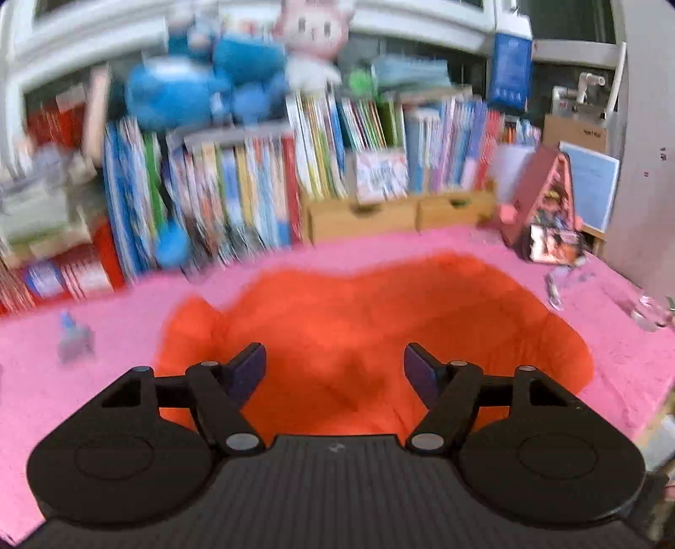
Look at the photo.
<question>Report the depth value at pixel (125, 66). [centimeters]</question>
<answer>43.6</answer>
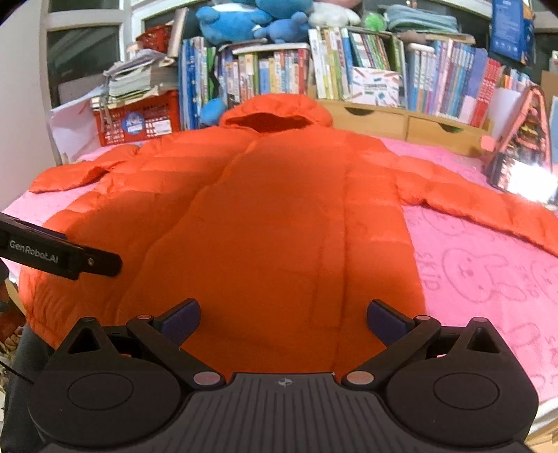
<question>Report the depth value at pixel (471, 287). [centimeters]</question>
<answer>19.0</answer>
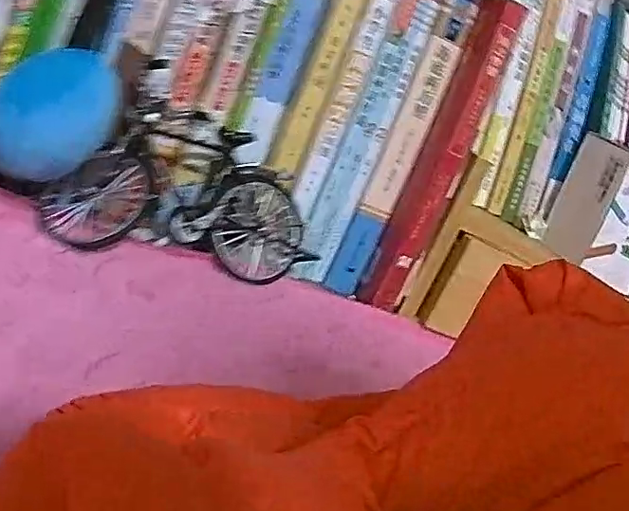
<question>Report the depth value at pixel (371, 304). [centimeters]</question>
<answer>46.8</answer>
